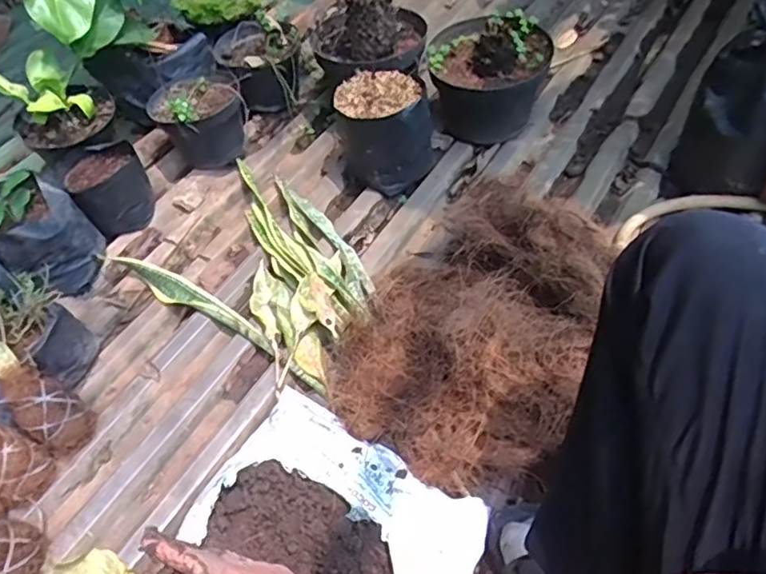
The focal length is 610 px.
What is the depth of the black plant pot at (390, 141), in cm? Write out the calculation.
Endpoints: (388, 70), (388, 197)
Real size ≈ 22.6 cm
Size in pixels = 197 - 70 = 127 px
Depth = focal length · real size / size in pixels = 610 · 22.6 / 127 = 108.6 cm
